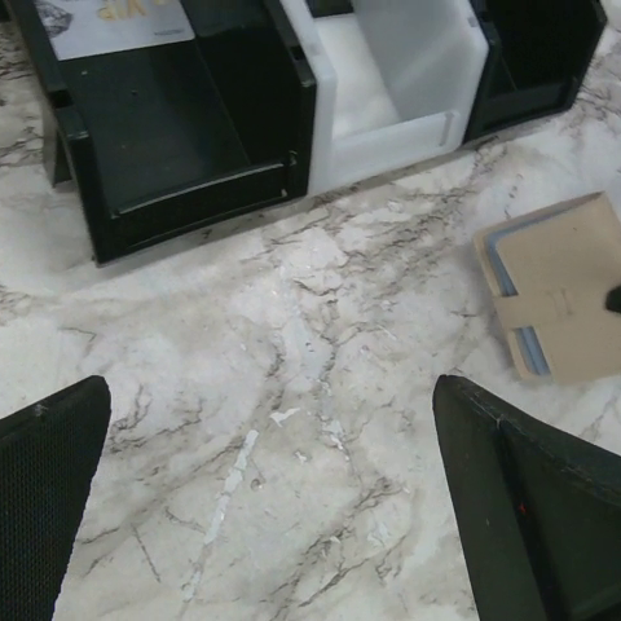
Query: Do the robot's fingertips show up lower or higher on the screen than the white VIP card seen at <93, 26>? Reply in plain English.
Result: The robot's fingertips are lower in the image.
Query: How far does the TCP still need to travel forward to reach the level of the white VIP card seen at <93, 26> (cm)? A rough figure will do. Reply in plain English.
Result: Along the tool axis, the white VIP card seen at <93, 26> sits beyond the tool tip by 24 cm.
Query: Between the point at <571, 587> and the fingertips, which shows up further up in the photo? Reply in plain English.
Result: The fingertips are further up in the photo.
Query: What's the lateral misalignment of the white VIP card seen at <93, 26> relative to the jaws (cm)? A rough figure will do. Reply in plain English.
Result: The side offset from the fingertips to the white VIP card seen at <93, 26> works out to 10 cm to the left.
